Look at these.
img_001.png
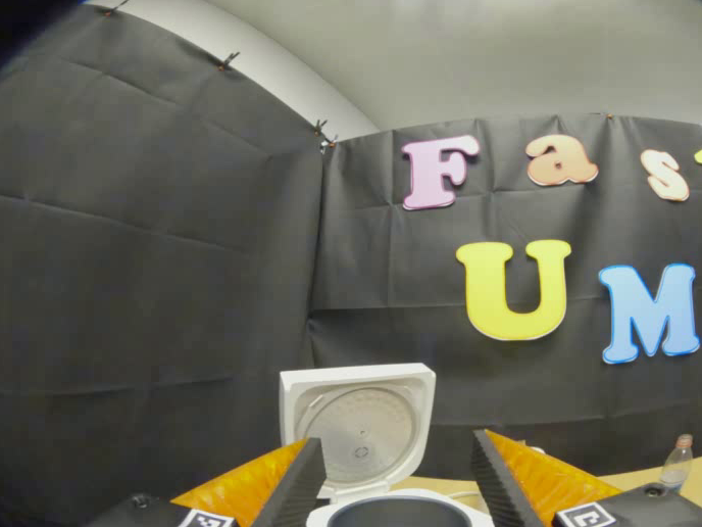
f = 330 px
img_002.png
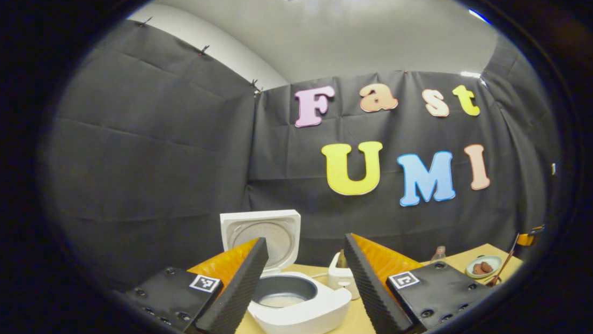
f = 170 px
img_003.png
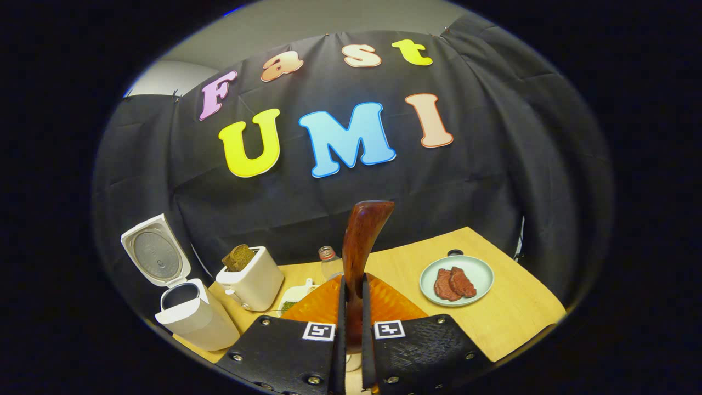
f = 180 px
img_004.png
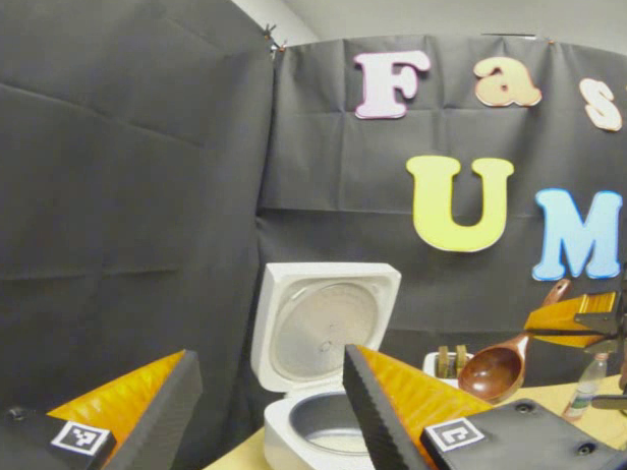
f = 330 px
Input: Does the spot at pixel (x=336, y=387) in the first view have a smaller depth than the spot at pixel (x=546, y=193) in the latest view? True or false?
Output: true
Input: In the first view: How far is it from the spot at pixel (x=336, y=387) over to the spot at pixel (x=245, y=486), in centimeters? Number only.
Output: 38.1
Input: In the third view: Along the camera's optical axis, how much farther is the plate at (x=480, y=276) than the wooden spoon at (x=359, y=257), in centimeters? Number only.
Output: 21.0
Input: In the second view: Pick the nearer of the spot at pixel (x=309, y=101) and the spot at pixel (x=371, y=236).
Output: spot at pixel (x=371, y=236)
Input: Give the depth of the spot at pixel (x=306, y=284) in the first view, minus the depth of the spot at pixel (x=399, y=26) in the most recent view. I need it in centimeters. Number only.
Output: -128.1
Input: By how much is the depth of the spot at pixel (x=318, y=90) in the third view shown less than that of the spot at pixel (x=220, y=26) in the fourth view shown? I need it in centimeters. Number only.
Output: 33.8
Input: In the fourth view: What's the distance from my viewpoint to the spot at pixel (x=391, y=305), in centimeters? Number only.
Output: 60.1
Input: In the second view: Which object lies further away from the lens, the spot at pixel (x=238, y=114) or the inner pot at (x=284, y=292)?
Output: spot at pixel (x=238, y=114)
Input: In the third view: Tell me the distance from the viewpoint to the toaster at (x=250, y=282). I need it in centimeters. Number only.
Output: 38.5
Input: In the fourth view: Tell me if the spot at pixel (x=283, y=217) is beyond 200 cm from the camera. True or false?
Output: false
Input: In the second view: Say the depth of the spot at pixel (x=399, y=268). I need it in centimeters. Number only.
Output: 7.6
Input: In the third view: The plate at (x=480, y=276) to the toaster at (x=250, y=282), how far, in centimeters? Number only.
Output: 62.6
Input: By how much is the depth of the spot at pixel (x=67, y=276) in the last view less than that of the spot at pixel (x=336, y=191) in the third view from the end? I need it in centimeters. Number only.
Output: 37.9
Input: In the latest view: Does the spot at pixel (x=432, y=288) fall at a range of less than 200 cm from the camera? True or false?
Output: true
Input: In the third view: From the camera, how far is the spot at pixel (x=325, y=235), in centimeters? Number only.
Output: 74.0
